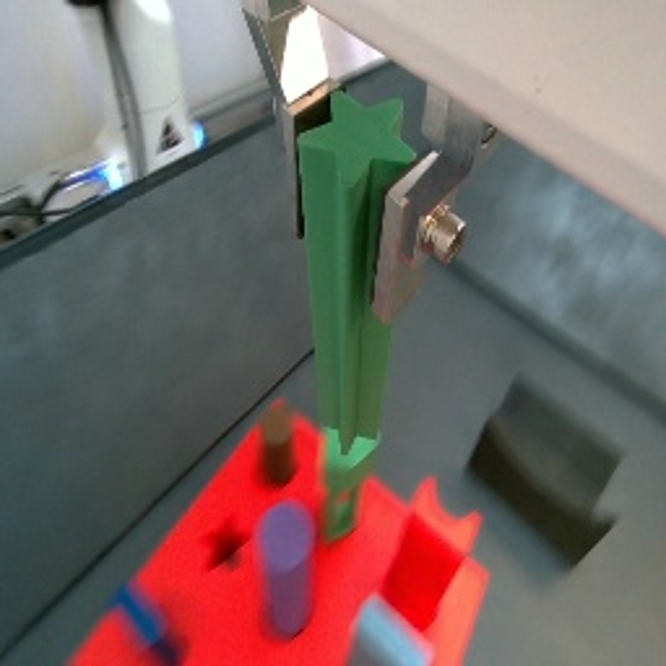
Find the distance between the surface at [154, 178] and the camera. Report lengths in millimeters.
468 millimeters

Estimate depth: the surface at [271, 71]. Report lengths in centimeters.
12.1 centimeters

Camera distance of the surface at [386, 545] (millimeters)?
348 millimeters

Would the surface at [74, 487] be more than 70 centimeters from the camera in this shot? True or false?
false

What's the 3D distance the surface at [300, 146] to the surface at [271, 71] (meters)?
0.019 meters

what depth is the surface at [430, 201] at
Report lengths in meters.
0.104 meters

